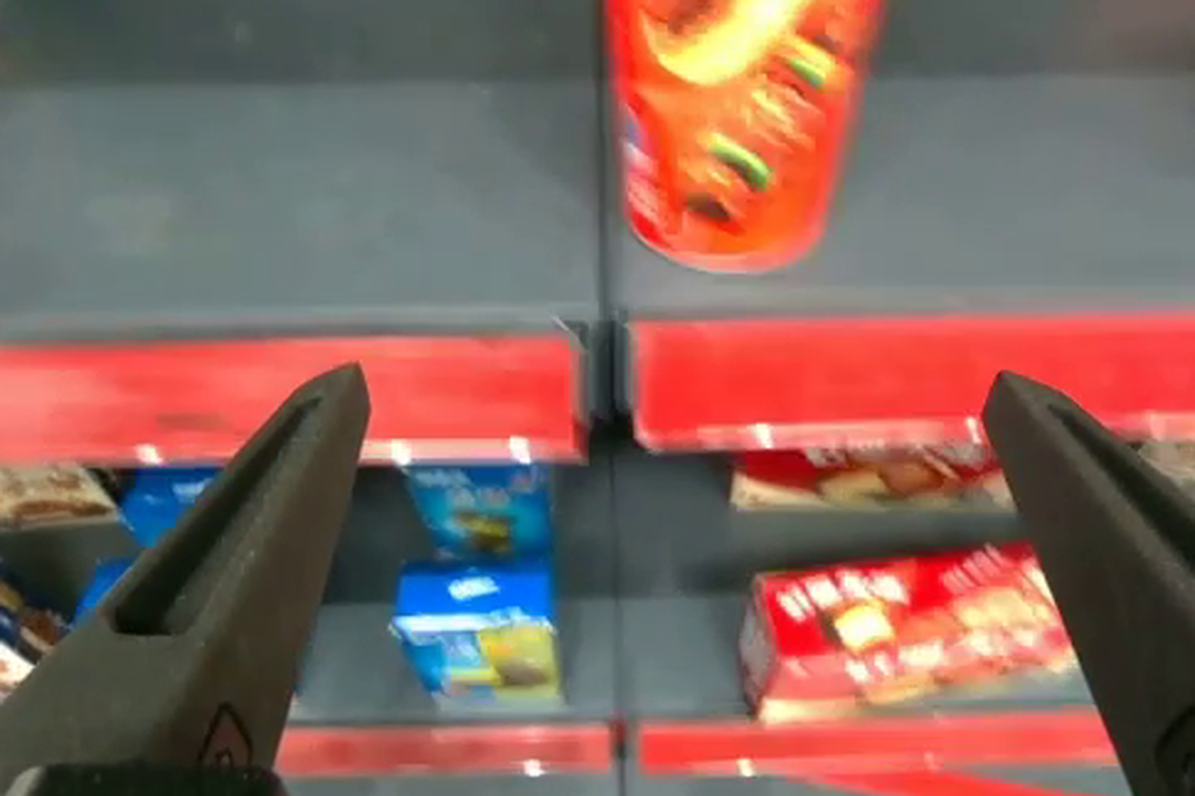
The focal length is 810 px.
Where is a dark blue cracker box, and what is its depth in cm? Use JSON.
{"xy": [484, 503], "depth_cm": 58.8}
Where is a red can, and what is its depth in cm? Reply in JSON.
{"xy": [740, 48], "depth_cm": 21.5}
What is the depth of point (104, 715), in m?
0.068
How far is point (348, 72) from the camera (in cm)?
34.9
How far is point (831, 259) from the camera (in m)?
0.270
